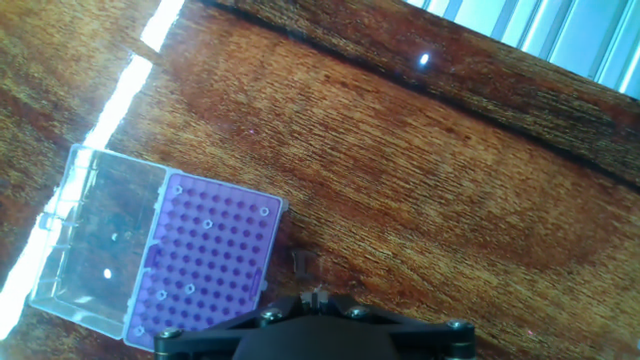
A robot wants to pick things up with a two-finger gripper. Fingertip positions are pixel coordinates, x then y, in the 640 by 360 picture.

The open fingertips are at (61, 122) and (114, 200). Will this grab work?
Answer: No

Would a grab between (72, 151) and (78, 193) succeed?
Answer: No

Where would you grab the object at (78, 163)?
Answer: [[58, 144], [102, 176]]

